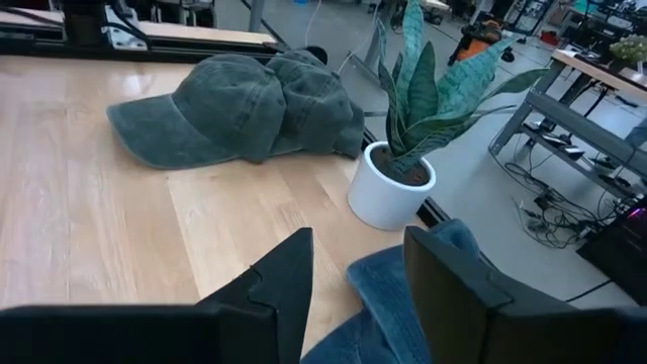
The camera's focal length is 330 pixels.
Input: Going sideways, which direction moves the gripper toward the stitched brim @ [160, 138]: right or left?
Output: left
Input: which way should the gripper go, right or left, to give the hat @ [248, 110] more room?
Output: right
